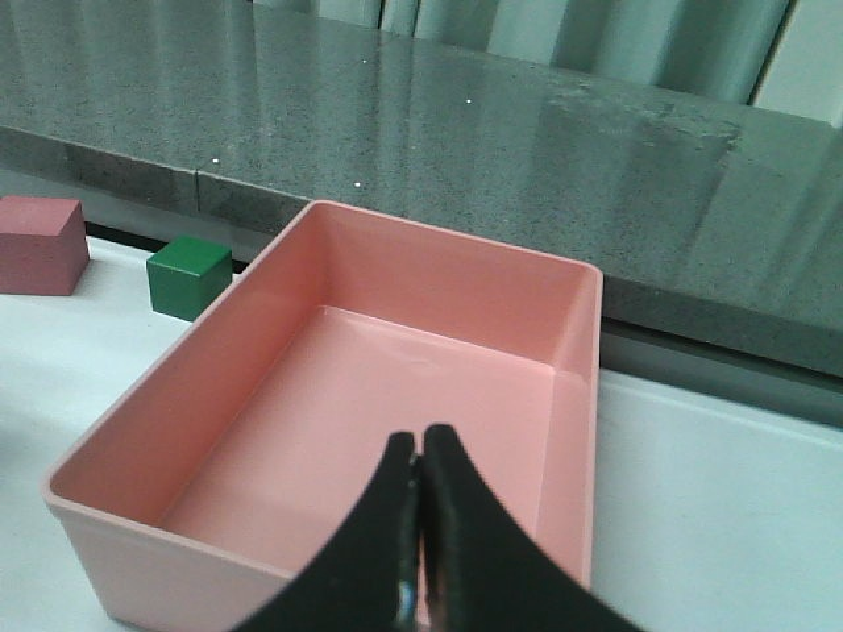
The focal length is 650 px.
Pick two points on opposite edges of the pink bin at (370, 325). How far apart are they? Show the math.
Real span ≈ 25.4 cm
Edges: (109, 411), (594, 429)
Apparent span = √((594 - 109)² + (429 - 411)²) = 485 px
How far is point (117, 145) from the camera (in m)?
0.576
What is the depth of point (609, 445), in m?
0.491
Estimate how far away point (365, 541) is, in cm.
7.8
